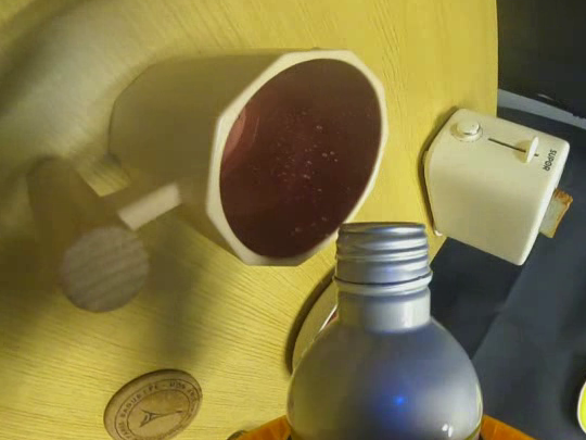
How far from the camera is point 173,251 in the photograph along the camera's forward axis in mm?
230

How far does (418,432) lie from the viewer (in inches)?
2.89

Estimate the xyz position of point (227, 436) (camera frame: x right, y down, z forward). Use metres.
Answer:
(-0.095, 0.271, 0.334)

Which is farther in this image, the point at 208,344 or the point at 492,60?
the point at 492,60

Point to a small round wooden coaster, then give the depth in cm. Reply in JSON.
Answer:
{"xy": [153, 407], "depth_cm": 23.5}

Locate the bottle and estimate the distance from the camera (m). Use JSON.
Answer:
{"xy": [384, 405], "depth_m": 0.078}

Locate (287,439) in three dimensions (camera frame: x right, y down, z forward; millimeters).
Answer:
(-8, 91, 109)

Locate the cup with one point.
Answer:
[252,155]

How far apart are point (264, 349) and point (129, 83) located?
0.30 metres

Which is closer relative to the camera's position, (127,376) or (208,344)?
(127,376)

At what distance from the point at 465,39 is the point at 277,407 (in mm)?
643

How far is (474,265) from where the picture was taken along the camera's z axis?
0.66 m

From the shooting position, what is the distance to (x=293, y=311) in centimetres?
36.6

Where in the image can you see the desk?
(46, 329)

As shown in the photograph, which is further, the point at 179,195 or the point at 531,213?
the point at 531,213

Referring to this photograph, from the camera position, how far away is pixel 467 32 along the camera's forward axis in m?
0.41

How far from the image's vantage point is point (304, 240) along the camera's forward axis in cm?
14.1

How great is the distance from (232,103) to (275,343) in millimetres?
327

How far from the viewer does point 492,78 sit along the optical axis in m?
0.55

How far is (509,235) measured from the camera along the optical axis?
1.342 ft

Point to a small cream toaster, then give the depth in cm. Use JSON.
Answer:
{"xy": [496, 183], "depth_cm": 36.1}

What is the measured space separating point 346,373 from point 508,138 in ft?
1.37
